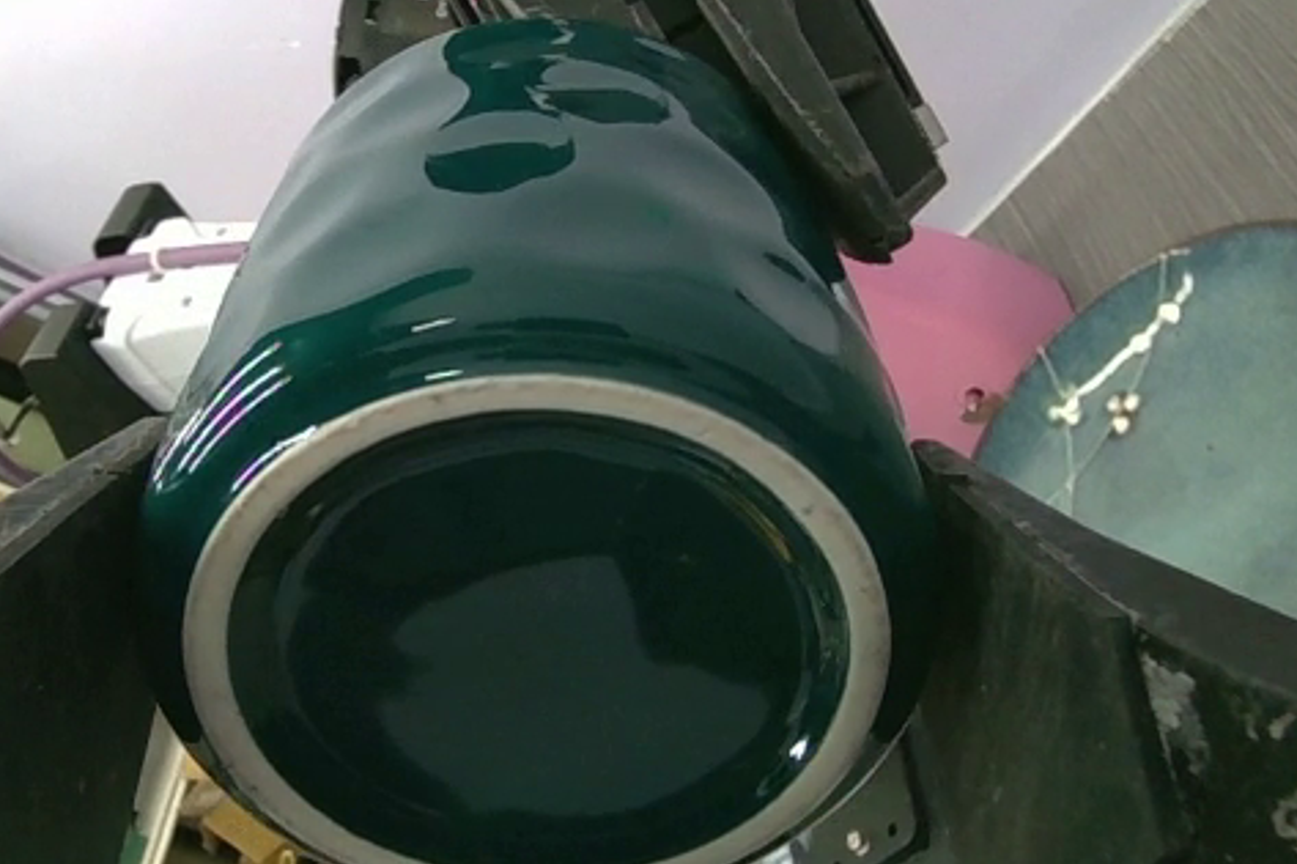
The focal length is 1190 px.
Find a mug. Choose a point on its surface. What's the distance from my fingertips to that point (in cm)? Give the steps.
Where the fingertips would meet: pixel (541, 442), depth ≈ 14.9 cm
Mug: pixel (538, 536), depth ≈ 10.7 cm
Forward = object depth - fingertip depth = 10.7 - 14.9 = -4.2 cm
Right of the fingertips ≈ 0.1 cm
Down from the fingertips ≈ 0.4 cm
Total distance = √(forward² + right² + down²) = √((-4.2)² + 0.1² + 0.4²) = 4.2 cm
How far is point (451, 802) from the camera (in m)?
0.119
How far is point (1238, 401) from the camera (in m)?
0.433
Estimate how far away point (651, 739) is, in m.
0.117
